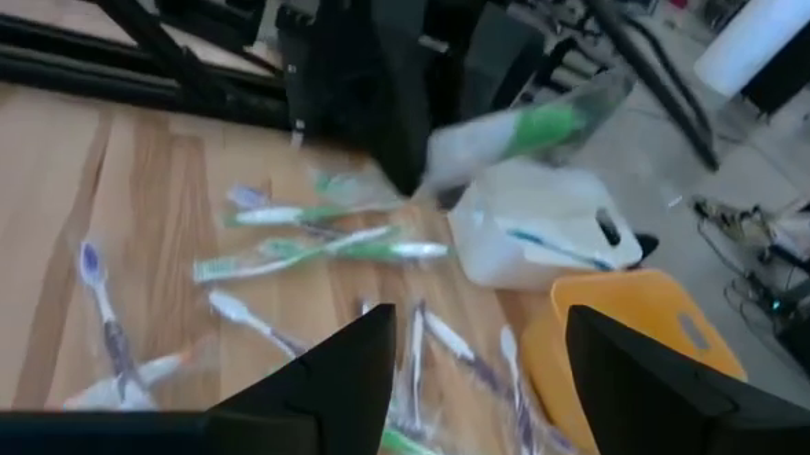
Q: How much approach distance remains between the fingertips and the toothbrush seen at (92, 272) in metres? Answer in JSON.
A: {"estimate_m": 0.184}
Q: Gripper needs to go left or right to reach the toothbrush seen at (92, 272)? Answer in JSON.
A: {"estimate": "left"}
